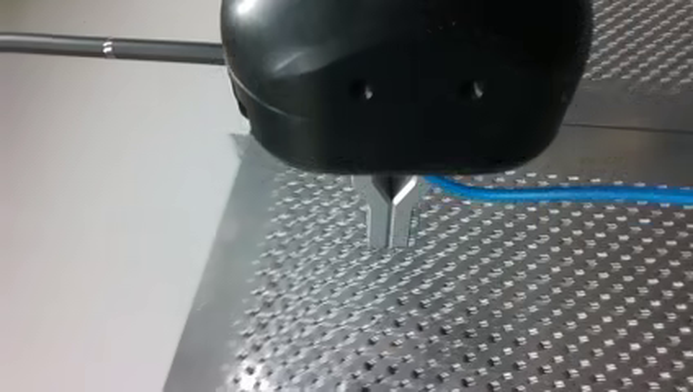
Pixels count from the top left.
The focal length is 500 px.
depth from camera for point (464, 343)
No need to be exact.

Close to 42 centimetres.

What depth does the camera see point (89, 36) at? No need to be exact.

71 centimetres or so.

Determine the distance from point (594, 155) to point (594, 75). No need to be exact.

Around 11 centimetres, point to point.

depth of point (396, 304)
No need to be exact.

The depth is 44 centimetres.

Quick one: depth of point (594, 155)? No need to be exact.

Its depth is about 50 centimetres.

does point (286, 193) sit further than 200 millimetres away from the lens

Yes.

